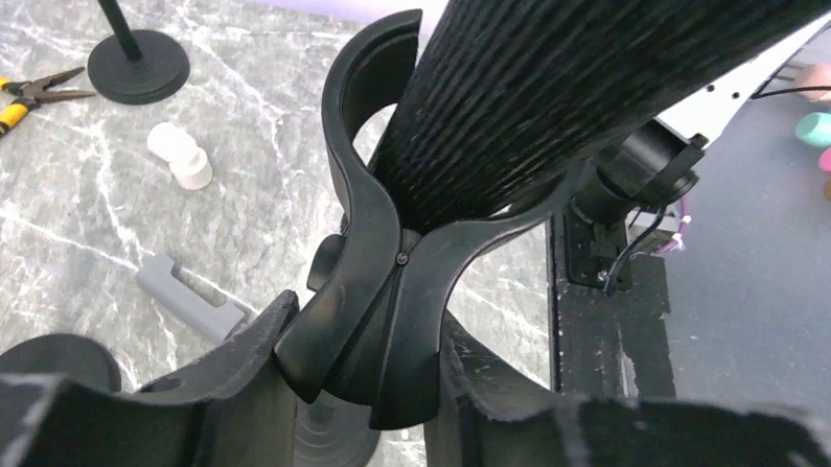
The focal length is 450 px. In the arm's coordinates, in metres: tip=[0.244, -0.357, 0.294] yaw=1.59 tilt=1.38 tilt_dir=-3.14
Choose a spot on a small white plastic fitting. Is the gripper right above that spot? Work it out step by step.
Small white plastic fitting: pixel (170, 143)
Spot straight below the gripper: (368, 304)
Offset right in the image: about -0.187 m
Offset up in the image: about 0.240 m
Image right, in the arm's axes = (cos(yaw), sin(yaw)) = (cos(1.59), sin(1.59)) = (-0.019, 1.000)
Image up, in the arm's axes = (-sin(yaw), cos(yaw)) = (-1.000, -0.019)
Move = offset right * image right + offset up * image up = -0.187 * (-0.019, 1.000) + 0.240 * (-1.000, -0.019) = (-0.236, -0.192) m
New position = tip + move = (0.244, -0.357) + (-0.236, -0.192) = (0.008, -0.549) m
Length of the move = sqrt((-0.236)^2 + (-0.192)^2) = 0.304 m
Lined up (within 0.02 m)? 0.304 >= 0.02, so no
